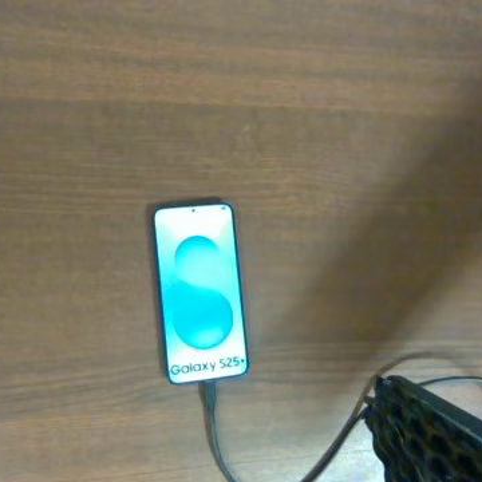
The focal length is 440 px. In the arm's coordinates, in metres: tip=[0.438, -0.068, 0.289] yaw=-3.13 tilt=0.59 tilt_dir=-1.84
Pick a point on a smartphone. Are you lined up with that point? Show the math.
Smartphone: pixel (193, 228)
Spot straight below the gripper: (115, 314)
Gap right in the picture ≈ 0.068 m
Gap up in the picture ≈ 0.078 m
Picture right, in the arm's axes = (cos(yaw), sin(yaw)) = (cos(-3.13), sin(-3.13)) = (-1.000, -0.012)
Picture up, in the arm's axes = (-sin(yaw), cos(yaw)) = (0.012, -1.000)
Move = gap right × picture right + gap up × picture up = 0.068 × (-1.000, -0.012) + 0.078 × (0.012, -1.000) = (-0.067, -0.079) m
New position = tip + move = (0.438, -0.068) + (-0.067, -0.079) = (0.371, -0.147) m
Length of the move = √((-0.067)² + (-0.079)²) = 0.104 m
Lined up (within 0.02 m)? 0.104 ≥ 0.02, so no
